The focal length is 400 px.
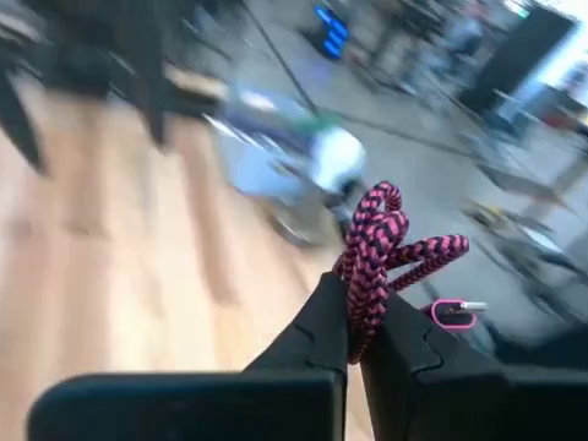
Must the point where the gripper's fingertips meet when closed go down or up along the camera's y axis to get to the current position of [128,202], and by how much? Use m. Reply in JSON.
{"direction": "up", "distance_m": 0.040}

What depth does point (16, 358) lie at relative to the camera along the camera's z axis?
0.992ft

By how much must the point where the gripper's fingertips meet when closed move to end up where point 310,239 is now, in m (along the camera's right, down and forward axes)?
(0.007, 0.007, 0.437)

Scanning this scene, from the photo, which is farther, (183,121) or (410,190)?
(410,190)

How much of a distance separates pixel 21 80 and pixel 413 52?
524.6 centimetres

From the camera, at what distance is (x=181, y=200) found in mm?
515

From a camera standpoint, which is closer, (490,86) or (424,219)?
(424,219)

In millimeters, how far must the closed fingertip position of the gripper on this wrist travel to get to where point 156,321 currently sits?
311

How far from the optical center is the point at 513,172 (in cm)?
434.3

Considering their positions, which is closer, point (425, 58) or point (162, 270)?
point (162, 270)

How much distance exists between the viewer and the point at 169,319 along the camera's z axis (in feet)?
1.254

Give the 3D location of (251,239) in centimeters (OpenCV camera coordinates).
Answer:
(-5.4, 2.5, 51.9)

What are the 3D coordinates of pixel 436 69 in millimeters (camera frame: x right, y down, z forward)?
(1838, -1946, 5040)

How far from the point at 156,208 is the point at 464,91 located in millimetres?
5104

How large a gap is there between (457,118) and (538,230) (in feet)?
6.942

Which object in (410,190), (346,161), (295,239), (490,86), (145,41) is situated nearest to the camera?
(145,41)

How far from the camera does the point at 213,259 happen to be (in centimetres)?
46.4

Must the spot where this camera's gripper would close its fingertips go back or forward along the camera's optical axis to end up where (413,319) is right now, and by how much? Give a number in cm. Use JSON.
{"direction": "back", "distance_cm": 3.2}

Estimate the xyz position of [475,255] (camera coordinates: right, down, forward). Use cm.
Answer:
(133.3, 25.6, 285.0)

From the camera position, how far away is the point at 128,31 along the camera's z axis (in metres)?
0.162

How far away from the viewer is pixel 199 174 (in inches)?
22.62

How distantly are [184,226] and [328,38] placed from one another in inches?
203.79

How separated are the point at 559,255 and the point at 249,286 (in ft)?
11.516

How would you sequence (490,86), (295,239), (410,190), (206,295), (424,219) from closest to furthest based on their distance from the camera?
(206,295), (295,239), (424,219), (410,190), (490,86)

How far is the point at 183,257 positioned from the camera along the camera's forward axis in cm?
44.6

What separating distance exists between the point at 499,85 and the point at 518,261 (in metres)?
2.287

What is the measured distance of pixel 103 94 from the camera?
60.9 cm
